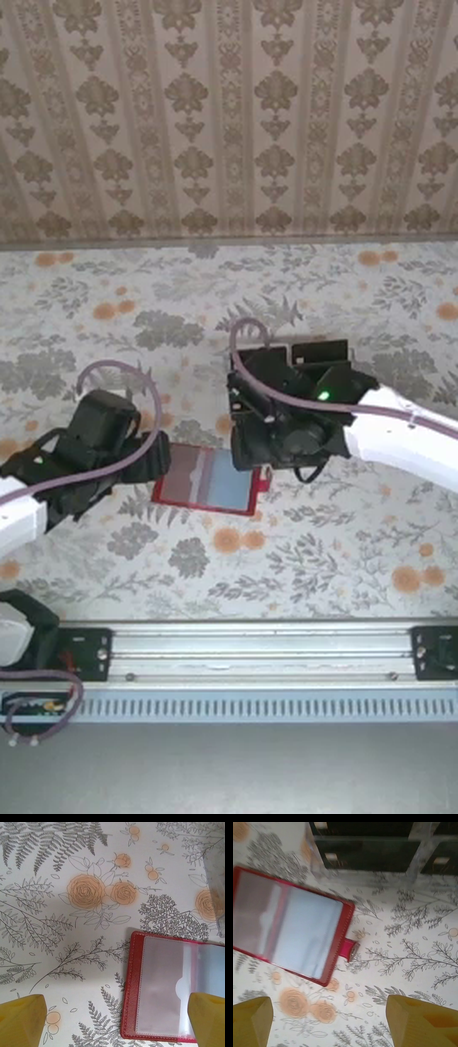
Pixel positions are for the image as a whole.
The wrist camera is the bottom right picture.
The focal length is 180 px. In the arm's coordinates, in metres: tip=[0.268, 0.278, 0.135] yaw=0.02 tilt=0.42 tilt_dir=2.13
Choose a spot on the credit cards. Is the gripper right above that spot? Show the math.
Credit cards: at (363, 854)
Going straight down, the gripper lands at: (351, 957)
Gap right in the picture ≈ 0.014 m
Gap up in the picture ≈ 0.103 m
Picture right, in the arm's axes = (cos(yaw), sin(yaw)) = (cos(0.02), sin(0.02)) = (1.000, 0.020)
Picture up, in the arm's axes = (-sin(yaw), cos(yaw)) = (-0.020, 1.000)
Move = gap right × picture right + gap up × picture up = 0.014 × (1.000, 0.020) + 0.103 × (-0.020, 1.000) = (0.012, 0.103) m
Goal = tip + move = (0.268, 0.278) + (0.012, 0.103) = (0.280, 0.381) m
Distance to move = √(0.012² + 0.103²) = 0.104 m
Lined up (within 0.02 m)? 0.104 ≥ 0.02, so no
